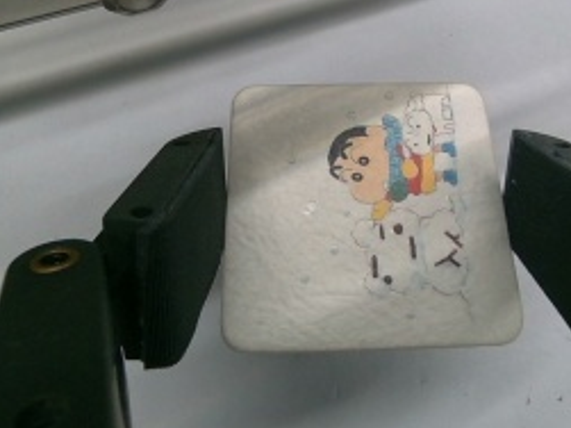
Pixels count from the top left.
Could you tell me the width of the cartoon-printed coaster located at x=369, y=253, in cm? About 5.1 cm across.
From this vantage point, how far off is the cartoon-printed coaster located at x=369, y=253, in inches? It's about 3.5 in away.
